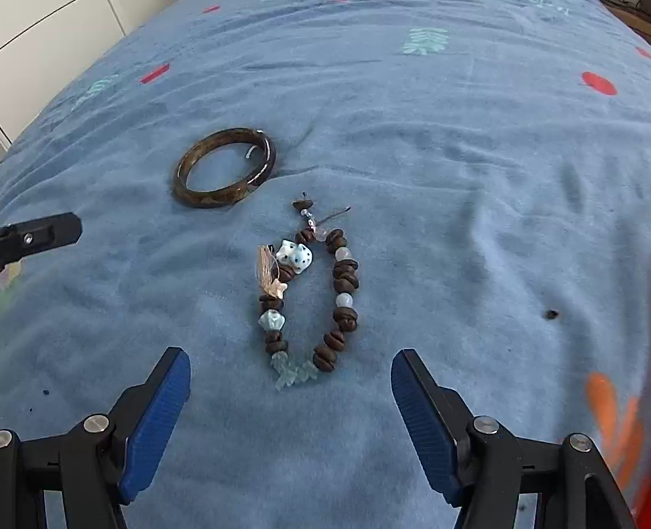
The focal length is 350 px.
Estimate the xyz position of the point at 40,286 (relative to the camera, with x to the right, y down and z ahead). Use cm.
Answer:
(-22.9, 1.9, 21.7)

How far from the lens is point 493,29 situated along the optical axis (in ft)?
1.12

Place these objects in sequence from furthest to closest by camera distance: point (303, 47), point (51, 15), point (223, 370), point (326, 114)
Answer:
point (51, 15)
point (303, 47)
point (326, 114)
point (223, 370)

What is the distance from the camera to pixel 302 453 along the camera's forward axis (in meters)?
0.13

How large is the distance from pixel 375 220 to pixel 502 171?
3.60 inches

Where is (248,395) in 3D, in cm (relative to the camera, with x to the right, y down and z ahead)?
(-3.3, 5.9, 14.8)

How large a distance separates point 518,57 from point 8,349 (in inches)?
21.85

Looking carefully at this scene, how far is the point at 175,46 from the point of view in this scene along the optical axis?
0.46m

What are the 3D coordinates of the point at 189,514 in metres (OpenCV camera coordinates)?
(-0.057, 0.112, 0.119)

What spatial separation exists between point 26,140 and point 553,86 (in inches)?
32.82

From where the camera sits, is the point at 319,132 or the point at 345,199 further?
the point at 319,132

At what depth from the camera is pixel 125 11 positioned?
41.15 inches

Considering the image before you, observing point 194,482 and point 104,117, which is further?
point 104,117

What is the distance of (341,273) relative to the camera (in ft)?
0.55

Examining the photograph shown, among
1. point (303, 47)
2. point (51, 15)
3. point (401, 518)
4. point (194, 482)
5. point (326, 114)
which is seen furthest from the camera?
point (51, 15)

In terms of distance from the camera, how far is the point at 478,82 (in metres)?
0.26

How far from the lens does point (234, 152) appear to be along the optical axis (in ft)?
0.81

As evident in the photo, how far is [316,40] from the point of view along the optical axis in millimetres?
354

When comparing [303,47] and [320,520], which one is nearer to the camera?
[320,520]

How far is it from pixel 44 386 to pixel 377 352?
0.705 feet

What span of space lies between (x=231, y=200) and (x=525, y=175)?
18.8cm

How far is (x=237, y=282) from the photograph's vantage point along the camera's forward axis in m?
0.18

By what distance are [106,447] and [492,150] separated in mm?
246
